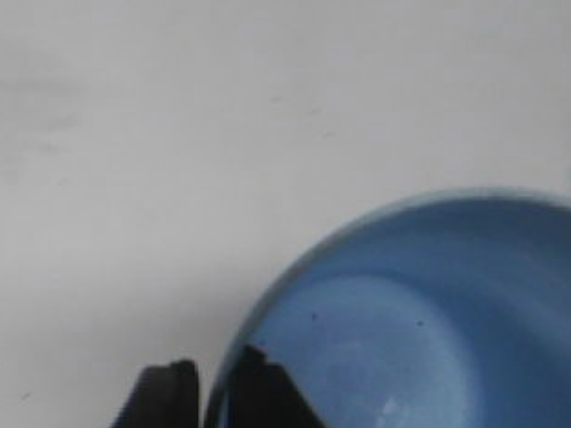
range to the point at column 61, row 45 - 28.6 cm
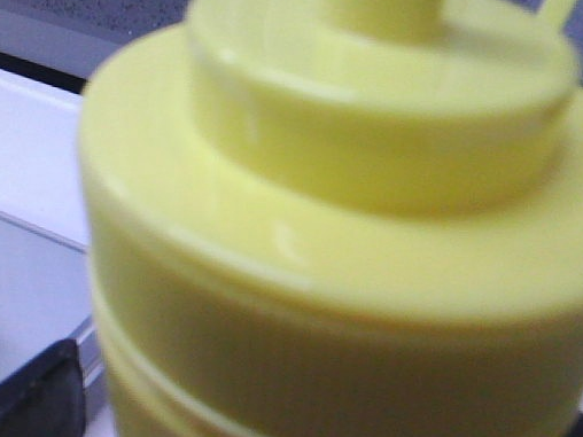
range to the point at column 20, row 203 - 30.0 cm
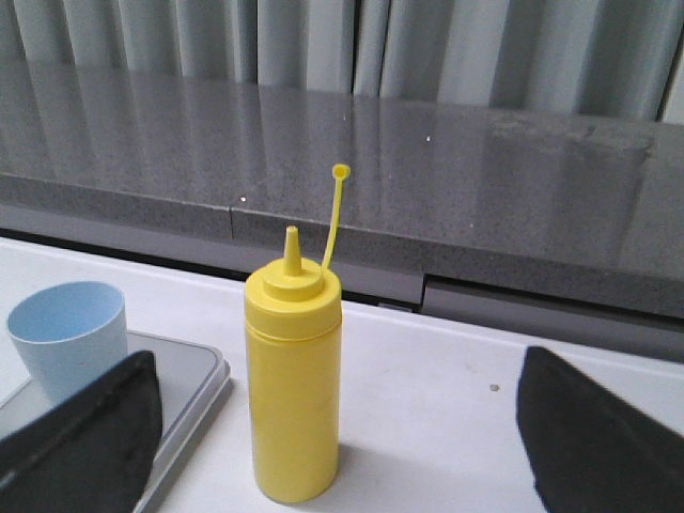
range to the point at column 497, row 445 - 43.2 cm
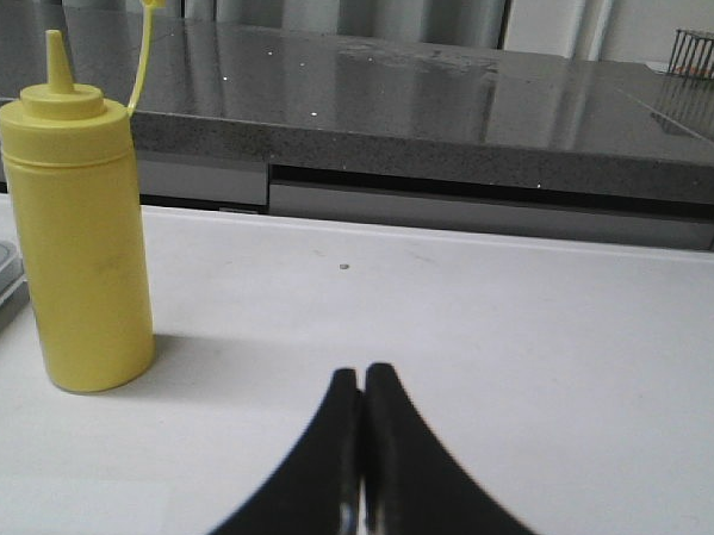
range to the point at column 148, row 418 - 34.0 cm
